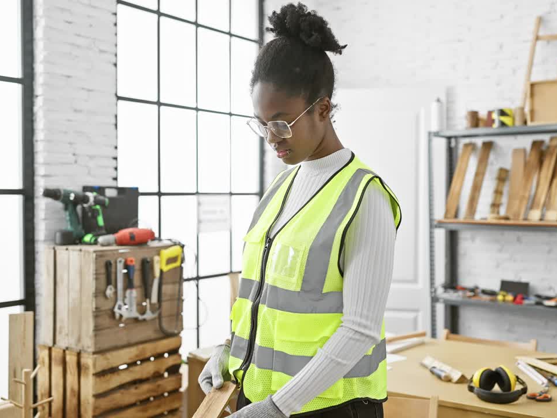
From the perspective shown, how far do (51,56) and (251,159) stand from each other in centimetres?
200

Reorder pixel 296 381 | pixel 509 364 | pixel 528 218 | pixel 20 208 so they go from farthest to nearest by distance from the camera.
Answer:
1. pixel 528 218
2. pixel 20 208
3. pixel 509 364
4. pixel 296 381

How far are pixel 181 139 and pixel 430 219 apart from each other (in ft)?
6.25

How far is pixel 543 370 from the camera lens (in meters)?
2.26

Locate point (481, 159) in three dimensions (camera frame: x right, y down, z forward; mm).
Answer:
(1510, -368, 4270)

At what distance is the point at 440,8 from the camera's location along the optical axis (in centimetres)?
451

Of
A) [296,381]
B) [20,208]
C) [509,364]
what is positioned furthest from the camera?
[20,208]

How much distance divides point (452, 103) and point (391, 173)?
72 centimetres

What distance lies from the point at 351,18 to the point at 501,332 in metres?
2.79

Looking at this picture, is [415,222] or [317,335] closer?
[317,335]

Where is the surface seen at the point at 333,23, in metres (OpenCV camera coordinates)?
(0.47, -1.58, 4.93)

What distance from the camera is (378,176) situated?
47.7 inches

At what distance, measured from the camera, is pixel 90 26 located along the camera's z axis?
322 centimetres

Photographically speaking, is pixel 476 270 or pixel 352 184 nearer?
pixel 352 184

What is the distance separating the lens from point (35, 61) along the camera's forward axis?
306cm

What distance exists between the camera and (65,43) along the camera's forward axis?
3111 millimetres

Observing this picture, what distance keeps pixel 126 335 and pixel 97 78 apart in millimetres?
1447

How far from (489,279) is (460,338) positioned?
1.43 metres

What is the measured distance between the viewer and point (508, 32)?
4263mm

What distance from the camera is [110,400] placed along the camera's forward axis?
278cm

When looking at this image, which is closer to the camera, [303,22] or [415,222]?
[303,22]

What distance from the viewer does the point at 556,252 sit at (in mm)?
4107

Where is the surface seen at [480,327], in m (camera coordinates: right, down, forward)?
(1.55, 0.91, 4.43)
